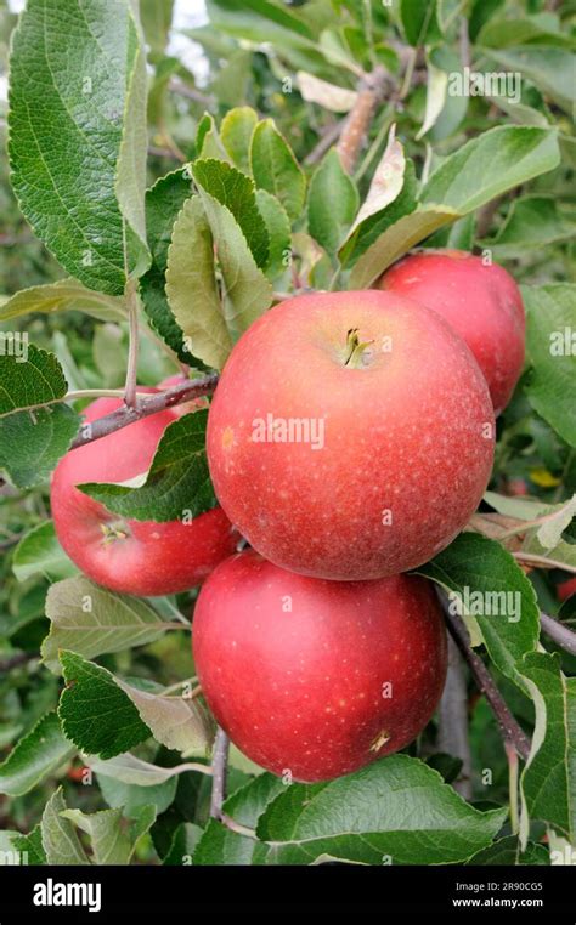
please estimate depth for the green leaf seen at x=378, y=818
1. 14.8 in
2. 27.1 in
1
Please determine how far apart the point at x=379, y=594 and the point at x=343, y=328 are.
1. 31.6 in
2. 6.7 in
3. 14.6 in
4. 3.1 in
4
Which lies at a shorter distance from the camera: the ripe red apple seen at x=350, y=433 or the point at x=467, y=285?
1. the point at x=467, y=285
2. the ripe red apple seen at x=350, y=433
2
